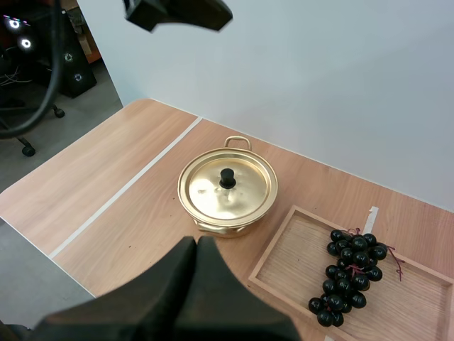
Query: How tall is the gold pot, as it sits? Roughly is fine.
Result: 10 centimetres
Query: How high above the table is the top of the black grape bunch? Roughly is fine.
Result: 7 centimetres
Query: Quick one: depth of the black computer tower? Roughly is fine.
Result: 211 centimetres
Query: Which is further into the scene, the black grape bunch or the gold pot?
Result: the gold pot
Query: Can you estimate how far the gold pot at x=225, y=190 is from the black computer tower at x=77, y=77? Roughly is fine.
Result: 217 centimetres
